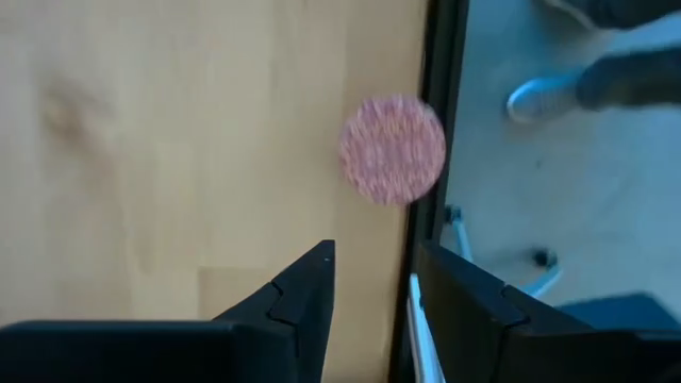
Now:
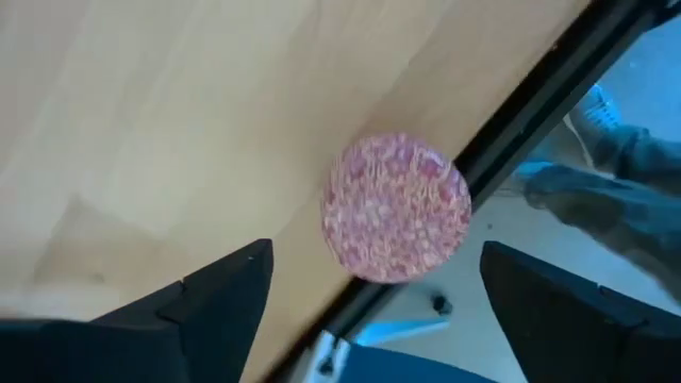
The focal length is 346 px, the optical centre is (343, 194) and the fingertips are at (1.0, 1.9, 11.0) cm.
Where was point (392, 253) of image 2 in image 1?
[404, 175]
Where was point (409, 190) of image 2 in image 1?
[386, 128]
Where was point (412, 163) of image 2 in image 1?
[376, 110]
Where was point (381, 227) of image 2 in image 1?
[385, 162]
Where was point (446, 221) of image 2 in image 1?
[423, 133]
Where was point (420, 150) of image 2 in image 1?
[377, 100]
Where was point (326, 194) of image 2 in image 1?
[340, 162]
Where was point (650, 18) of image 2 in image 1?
out of view
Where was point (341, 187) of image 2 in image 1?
[346, 152]
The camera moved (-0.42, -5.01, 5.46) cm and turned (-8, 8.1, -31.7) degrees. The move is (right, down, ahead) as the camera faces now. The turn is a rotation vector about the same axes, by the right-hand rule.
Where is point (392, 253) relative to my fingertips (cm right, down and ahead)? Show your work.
Same point in image 1: (404, 175)
Lens distortion: small
With the camera's turn undone = (404, 175) rotated by (8, -8.1, 31.7) degrees = (371, 151)
Parallax in y = 151 − 253 = -102 px
Pixels from centre = 151 − 194 = -43 px
Depth = (focal length × move down − pixels from centre × move ahead) / parallax = (346 × (-5.01) − (-43) × 5.46) / (-102) = (-1733.46 − (-234.78)) / (-102) = -1498.68 / (-102) = 14.7 cm
Right of the camera = (x − centre x) × depth / focal length = (392 − 343) × 14.7 / 346 = 2.1 cm
Down from the camera = (y − centre y) × depth / focal length = (253 − 194) × 14.7 / 346 = 2.5 cm
From the fingertips = (right, down, depth) − fingertips = (2.1, 2.5, 14.7) − (1.0, 1.9, 11.0) = (1.1, 0.6, 3.7) cm
Between the fingers? no
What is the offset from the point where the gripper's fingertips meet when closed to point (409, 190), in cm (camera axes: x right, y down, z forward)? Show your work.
Same point in image 1: (386, 128)
Lens distortion: small
With the camera's turn undone = (386, 128) rotated by (8, -8.1, 31.7) degrees = (382, 100)
Parallax in y = 100 − 190 = -90 px
Pixels from centre = 100 − 194 = -94 px
Depth = (focal length × move down − pixels from centre × move ahead) / parallax = (346 × (-5.01) − (-94) × 5.46) / (-90) = (-1733.46 − (-513.24)) / (-90) = -1220.22 / (-90) = 13.6 cm
Right of the camera = (x − centre x) × depth / focal length = (409 − 343) × 13.6 / 346 = 2.6 cm
Down from the camera = (y − centre y) × depth / focal length = (190 − 194) × 13.6 / 346 = -0.2 cm
From the fingertips = (right, down, depth) − fingertips = (2.6, -0.2, 13.6) − (1.0, 1.9, 11.0) = (1.6, -2.1, 2.6) cm
Between the fingers? no
